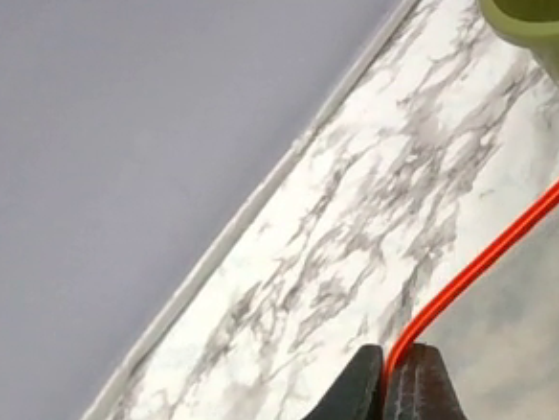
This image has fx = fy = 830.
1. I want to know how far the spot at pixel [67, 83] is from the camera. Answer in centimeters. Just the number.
74.4
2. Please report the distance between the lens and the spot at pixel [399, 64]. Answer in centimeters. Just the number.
80.5
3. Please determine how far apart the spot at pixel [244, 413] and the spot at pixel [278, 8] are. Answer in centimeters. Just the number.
39.7
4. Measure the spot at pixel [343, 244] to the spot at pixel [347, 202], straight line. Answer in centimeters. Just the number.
4.9
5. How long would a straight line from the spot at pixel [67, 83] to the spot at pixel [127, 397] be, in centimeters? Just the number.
27.6
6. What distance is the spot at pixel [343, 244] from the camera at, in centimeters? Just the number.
68.9
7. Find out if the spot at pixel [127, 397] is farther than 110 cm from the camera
No.
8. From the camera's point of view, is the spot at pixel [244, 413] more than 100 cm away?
No.
